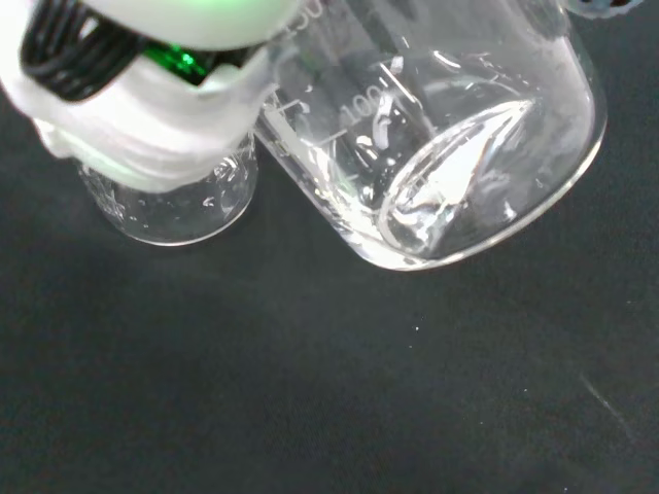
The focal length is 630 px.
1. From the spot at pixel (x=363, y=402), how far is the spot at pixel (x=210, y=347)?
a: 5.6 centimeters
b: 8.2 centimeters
a
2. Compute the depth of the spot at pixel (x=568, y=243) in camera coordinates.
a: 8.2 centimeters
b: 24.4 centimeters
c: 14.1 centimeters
b
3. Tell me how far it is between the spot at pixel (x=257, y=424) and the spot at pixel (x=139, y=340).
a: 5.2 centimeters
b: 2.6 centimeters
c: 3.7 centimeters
a
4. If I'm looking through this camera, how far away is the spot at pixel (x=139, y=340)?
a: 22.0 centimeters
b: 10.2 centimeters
a
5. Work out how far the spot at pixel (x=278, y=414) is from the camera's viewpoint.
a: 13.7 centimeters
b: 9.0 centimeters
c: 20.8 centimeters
c
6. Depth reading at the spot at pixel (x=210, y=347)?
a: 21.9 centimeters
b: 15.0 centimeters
a
